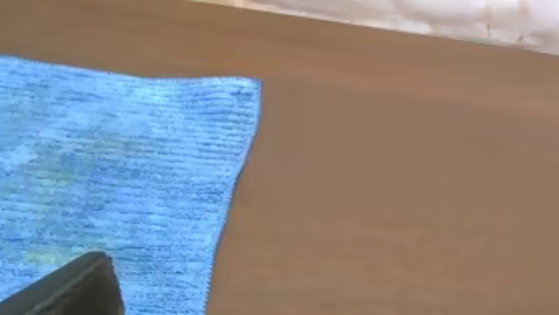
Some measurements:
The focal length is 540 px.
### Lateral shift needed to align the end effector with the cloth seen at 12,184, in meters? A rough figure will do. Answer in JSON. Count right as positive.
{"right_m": -0.22}

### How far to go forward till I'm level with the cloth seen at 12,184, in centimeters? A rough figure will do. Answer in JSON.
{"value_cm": 18}

